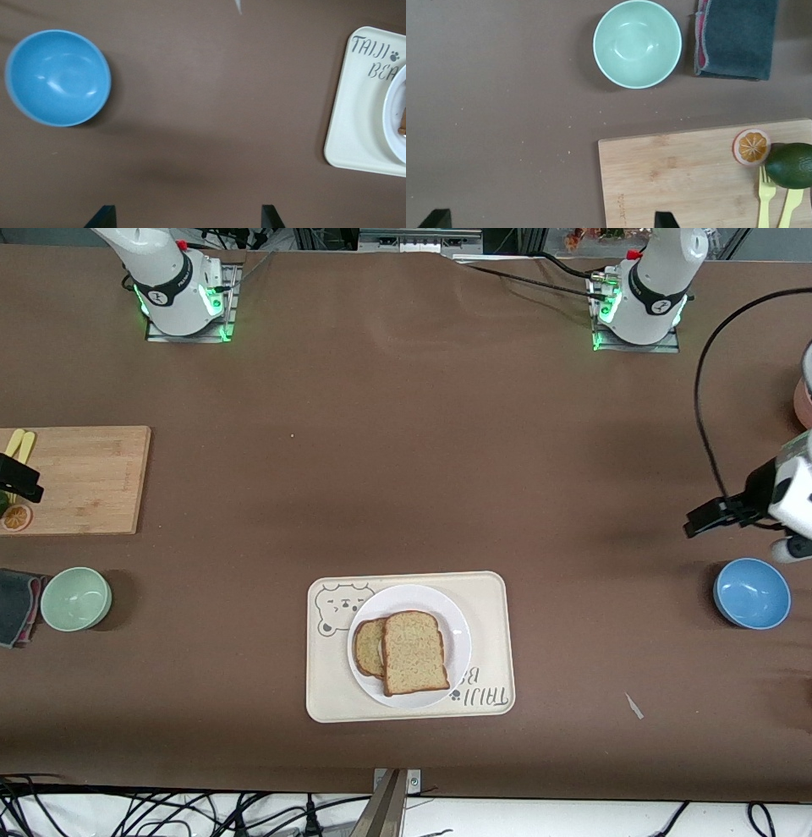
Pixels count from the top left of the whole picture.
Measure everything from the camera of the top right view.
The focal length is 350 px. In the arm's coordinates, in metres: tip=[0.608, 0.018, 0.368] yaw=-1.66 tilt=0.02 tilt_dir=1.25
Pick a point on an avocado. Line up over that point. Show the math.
Avocado: at (796, 164)
Where the gripper would land: (572, 106)
Error right in the image ≈ 0.308 m
Error up in the image ≈ -0.075 m
Image right, in the arm's axes = (cos(yaw), sin(yaw)) = (cos(-1.66), sin(-1.66)) = (-0.089, -0.996)
Image up, in the arm's axes = (-sin(yaw), cos(yaw)) = (0.996, -0.089)
Move = error right × image right + error up × image up = 0.308 × (-0.089, -0.996) + (-0.075) × (0.996, -0.089) = (-0.102, -0.300) m
New position = tip + move = (0.608, 0.018) + (-0.102, -0.300) = (0.506, -0.282) m
Length of the move = √((-0.102)² + (-0.300)²) = 0.317 m
Already lined up (within 0.02 m)? 0.317 ≥ 0.02, so no
